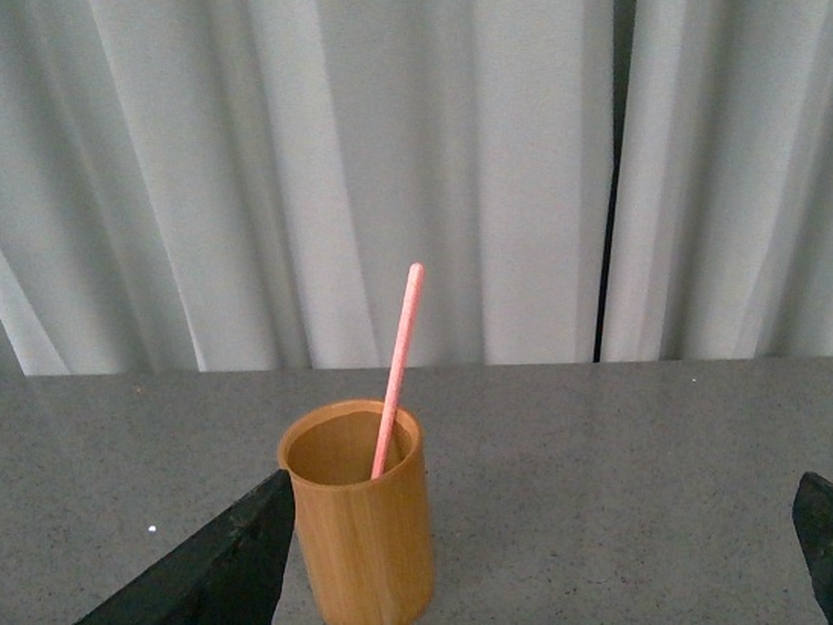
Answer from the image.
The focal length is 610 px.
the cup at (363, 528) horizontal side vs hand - Left.
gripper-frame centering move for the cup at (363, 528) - 3 in to the left, 7 in down.
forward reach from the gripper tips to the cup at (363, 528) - 6 in.
